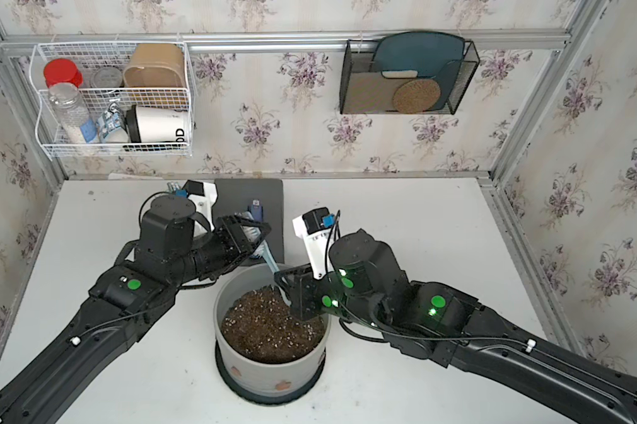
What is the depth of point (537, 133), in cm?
112.8
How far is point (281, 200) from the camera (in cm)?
115.6
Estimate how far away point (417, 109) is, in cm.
102.0
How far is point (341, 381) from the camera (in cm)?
88.3
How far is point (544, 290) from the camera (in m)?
1.063
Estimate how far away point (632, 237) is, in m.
0.868
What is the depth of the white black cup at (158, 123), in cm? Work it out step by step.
Endpoints: (127, 123), (188, 123)
Real span ≈ 12.3 cm
Apparent span = 188 − 127 = 61 px
Focal length ≈ 460 px
Distance from the camera = focal length × real span / apparent span = 460 × 12.3 / 61 = 92.8 cm
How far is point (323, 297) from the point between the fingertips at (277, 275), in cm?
12.2
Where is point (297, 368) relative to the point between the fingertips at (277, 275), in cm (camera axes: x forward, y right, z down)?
1.4, 3.2, 14.9
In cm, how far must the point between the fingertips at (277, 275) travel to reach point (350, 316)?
16.5
